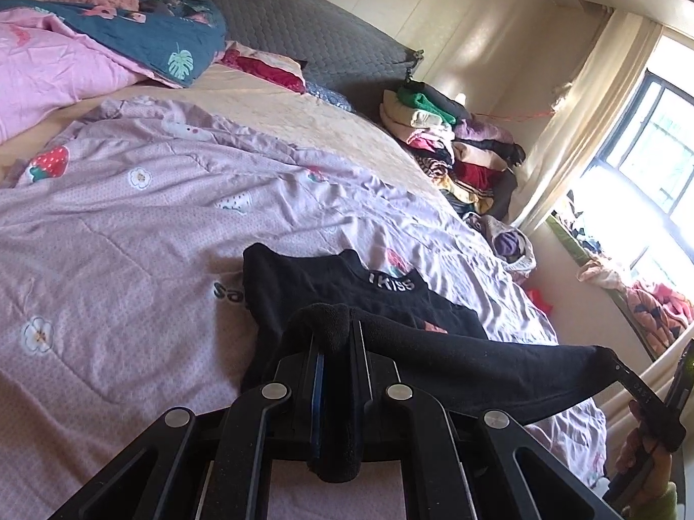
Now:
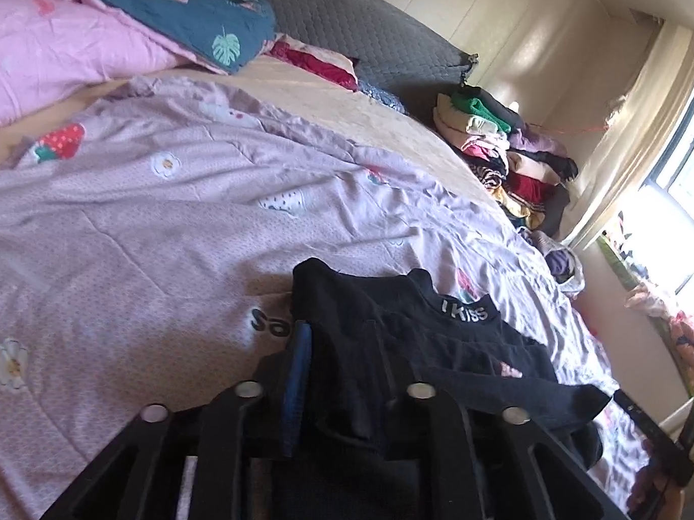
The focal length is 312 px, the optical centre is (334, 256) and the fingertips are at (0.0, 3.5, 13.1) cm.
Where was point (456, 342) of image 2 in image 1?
[380, 305]
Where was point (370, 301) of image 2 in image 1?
[304, 274]
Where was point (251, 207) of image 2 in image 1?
[209, 208]
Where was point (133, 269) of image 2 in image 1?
[125, 259]
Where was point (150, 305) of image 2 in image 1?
[140, 284]
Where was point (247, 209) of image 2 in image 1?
[206, 210]
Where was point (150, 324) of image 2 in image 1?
[141, 296]
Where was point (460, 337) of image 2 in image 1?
[385, 301]
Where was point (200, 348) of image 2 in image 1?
[179, 311]
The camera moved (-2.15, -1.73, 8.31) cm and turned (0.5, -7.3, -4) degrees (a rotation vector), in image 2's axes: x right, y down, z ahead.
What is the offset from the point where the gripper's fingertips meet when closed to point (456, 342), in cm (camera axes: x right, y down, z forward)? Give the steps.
Same point in image 1: (380, 305)
Lens distortion: too large to triangulate
Depth by eye ≈ 28.5 cm
Right of the camera ≈ 12.1 cm
Down from the camera ≈ 8.6 cm
From the fingertips = (right, down, depth) − fingertips = (12.1, 8.6, 28.5) − (0.0, 3.5, 13.1) = (12.1, 5.1, 15.4) cm
Between the fingers? no
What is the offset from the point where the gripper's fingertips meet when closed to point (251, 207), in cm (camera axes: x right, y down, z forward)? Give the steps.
Same point in image 1: (209, 208)
Lens distortion: small
Corrected for the turn = (209, 208) rotated by (-0.5, 7.3, 4) degrees = (257, 206)
Shift in x = 257 − 251 = 6 px, too small to triangulate
Depth by eye ≈ 29.9 cm
Right of the camera ≈ -8.2 cm
Down from the camera ≈ -4.9 cm
From the fingertips = (right, down, depth) − fingertips = (-8.2, -4.9, 29.9) − (0.0, 3.5, 13.1) = (-8.2, -8.4, 16.8) cm
Between the fingers? no
